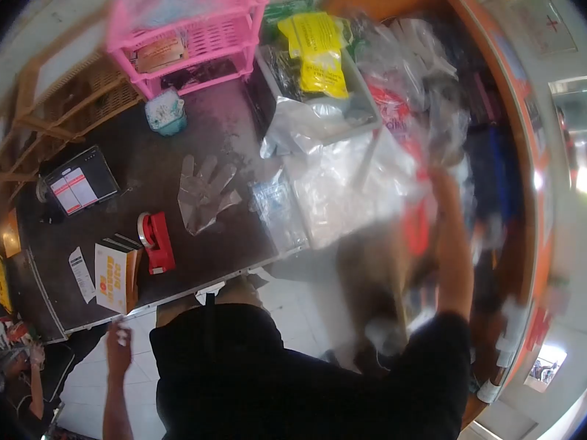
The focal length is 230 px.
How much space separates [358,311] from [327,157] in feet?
4.645

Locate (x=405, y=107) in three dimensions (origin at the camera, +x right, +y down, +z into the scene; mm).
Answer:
(397, -404, 665)

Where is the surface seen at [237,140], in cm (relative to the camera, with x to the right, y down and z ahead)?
(-15.6, -22.0, 59.1)

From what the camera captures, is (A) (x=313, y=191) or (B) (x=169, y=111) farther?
(A) (x=313, y=191)

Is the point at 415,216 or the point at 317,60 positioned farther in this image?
the point at 415,216

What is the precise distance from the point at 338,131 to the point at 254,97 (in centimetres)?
25.8

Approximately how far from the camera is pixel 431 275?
783mm

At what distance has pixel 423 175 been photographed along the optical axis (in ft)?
2.368

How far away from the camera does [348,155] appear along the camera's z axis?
0.653 metres

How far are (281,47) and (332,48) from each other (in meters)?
0.151

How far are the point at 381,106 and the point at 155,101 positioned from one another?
0.684 meters

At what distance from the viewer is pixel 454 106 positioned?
2.088 feet

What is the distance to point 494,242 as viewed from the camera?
0.752 m

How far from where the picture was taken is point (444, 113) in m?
0.637

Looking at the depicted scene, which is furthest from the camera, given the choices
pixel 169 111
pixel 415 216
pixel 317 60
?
pixel 415 216

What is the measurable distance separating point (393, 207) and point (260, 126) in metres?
0.490

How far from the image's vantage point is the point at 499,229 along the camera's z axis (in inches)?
28.88

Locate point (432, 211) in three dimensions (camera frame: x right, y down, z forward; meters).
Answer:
(0.533, -0.031, 0.752)

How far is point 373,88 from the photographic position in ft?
2.014

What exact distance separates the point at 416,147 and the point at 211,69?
73.0cm

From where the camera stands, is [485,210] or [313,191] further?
[485,210]

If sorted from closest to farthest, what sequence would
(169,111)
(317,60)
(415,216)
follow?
(169,111)
(317,60)
(415,216)

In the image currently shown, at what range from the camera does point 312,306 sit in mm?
1468
